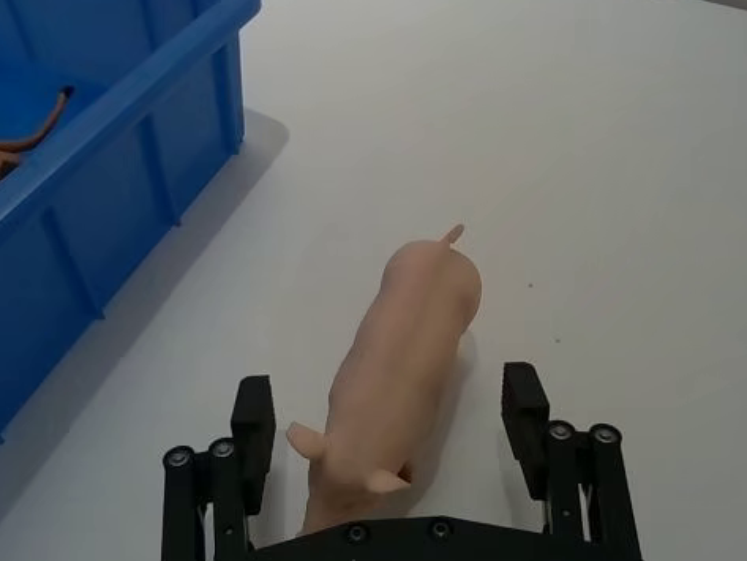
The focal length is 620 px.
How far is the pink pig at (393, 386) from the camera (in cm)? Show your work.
Actual size ≈ 2.8 cm
Edge pixels: (345, 357), (440, 414)
Size in pixels = √((440 − 345)² + (414 − 357)²) = 111 px
Depth = focal length × actual size ÷ size in pixels = 620 × 2.8 ÷ 111 = 15.6 cm
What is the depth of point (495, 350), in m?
0.212
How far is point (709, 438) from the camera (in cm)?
19.5
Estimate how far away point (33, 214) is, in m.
0.155
